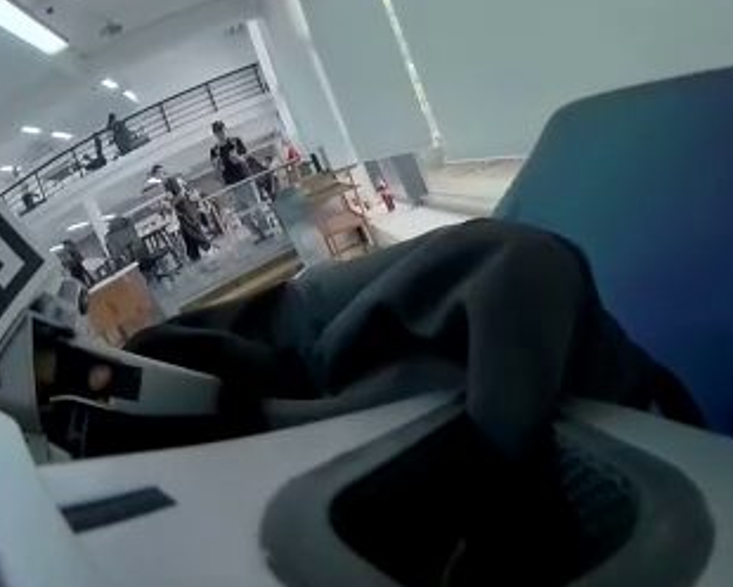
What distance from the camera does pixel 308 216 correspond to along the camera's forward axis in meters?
2.92

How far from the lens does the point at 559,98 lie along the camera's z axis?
569 millimetres

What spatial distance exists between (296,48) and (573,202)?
321.5 cm

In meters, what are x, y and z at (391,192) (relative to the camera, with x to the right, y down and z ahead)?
(0.149, -0.682, 2.429)

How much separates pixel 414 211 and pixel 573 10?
1.67m

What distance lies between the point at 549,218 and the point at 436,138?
44.06 inches

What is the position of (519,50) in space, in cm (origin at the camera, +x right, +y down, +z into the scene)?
(29.8, -52.0, 59.9)

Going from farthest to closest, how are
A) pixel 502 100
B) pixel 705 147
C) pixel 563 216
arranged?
pixel 502 100 → pixel 563 216 → pixel 705 147

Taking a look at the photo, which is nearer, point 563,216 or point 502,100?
point 563,216

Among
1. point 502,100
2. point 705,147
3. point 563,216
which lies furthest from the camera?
point 502,100

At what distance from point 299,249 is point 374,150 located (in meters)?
1.23

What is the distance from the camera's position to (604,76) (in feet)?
1.44

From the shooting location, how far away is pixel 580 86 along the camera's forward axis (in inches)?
19.72

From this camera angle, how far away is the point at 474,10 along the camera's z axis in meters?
0.66

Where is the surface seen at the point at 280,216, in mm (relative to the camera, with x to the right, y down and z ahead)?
(-727, -607, 3038)

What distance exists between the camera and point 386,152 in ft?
6.50

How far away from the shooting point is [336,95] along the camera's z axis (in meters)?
2.50

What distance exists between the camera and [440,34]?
33.35 inches

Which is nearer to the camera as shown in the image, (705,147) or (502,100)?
(705,147)

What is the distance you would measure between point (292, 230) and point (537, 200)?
292.2 centimetres

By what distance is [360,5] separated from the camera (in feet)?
4.21

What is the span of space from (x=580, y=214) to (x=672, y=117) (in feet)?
0.34
